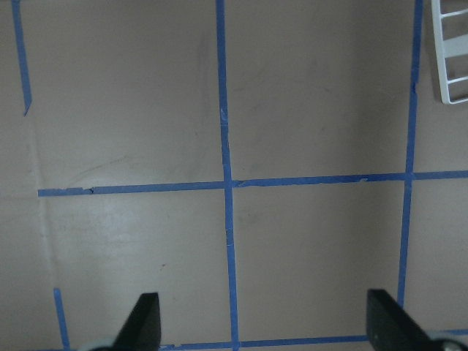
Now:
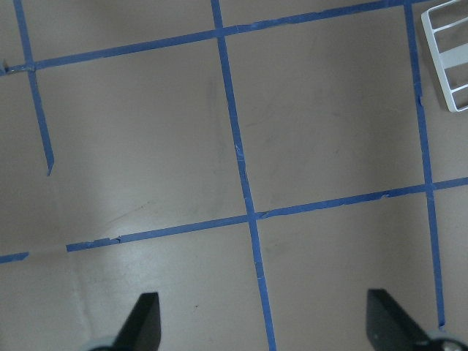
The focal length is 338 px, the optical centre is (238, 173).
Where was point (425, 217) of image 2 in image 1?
[400, 206]
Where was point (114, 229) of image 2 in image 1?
[88, 179]
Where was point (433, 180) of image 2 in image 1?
[414, 170]
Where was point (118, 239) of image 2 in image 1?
[91, 190]
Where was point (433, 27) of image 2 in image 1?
[441, 12]
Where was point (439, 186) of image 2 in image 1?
[418, 176]
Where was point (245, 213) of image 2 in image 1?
[222, 179]
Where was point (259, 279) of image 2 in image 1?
[228, 246]
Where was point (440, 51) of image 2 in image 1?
[444, 38]
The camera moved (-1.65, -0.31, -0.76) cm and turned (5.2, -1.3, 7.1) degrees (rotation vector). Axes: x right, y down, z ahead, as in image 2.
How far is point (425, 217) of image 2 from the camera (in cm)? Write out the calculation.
In image 1: (400, 206)
Lens distortion: small
Corrected for the turn = (400, 206) rotated by (-5.2, 1.3, -7.1) degrees = (416, 216)
Disparity in x = 416 - 425 = -9 px, too small to triangulate
Depth by eye ≈ 45.3 cm
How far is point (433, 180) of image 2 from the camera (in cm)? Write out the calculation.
In image 1: (414, 170)
Lens distortion: small
Corrected for the turn = (414, 170) rotated by (-5.2, 1.3, -7.1) degrees = (424, 178)
Disparity in x = 424 - 433 = -9 px, too small to triangulate
Depth by eye ≈ 44.8 cm
